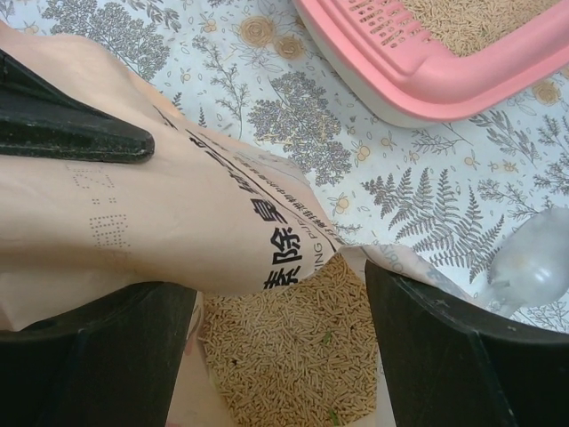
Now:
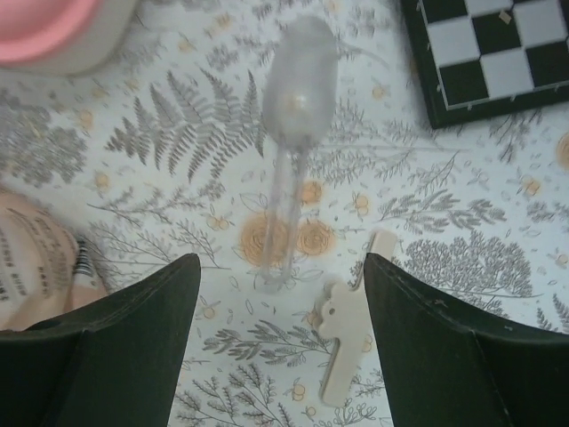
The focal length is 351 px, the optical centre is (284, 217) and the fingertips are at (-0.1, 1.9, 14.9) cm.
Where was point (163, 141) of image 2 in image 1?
[406, 213]
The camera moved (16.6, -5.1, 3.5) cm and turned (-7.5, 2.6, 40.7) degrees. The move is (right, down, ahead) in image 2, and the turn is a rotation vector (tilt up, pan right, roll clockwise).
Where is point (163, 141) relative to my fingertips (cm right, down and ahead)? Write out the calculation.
Match in image 1: (406, 213)
Lens distortion: small
With the camera's turn undone = (406, 213) rotated by (7.5, -2.6, -40.7) degrees = (344, 96)
Disparity in x = 344 - 163 = 181 px
Pixels from centre = 344 - 284 = 60 px
Depth = (focal length * move right - pixels from centre * move ahead) / disparity = (351 * 16.6 - 60 * 3.5) / 181 = (5826.6 - 210) / 181 = 5616.6 / 181 = 31.0 cm
Right of the camera = (x - centre x) * depth / focal length = (163 - 284) * 31.0 / 351 = -10.7 cm
Down from the camera = (y - centre y) * depth / focal length = (141 - 217) * 31.0 / 351 = -6.7 cm
From the fingertips = (right, down, depth) - fingertips = (-10.7, -6.7, 31.0) - (-0.1, 1.9, 14.9) = (-10.6, -8.6, 16.1) cm
Would the fingertips close on that exact spot? no
